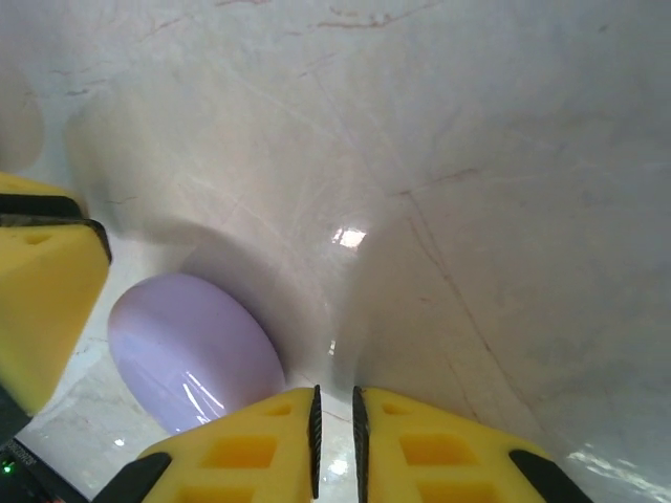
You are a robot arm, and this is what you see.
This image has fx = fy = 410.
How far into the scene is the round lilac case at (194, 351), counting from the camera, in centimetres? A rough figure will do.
8
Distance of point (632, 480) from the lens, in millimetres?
66
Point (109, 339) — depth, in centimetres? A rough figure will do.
10
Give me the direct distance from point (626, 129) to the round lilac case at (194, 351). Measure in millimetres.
80
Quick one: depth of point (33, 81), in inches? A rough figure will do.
4
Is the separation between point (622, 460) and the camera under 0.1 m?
yep
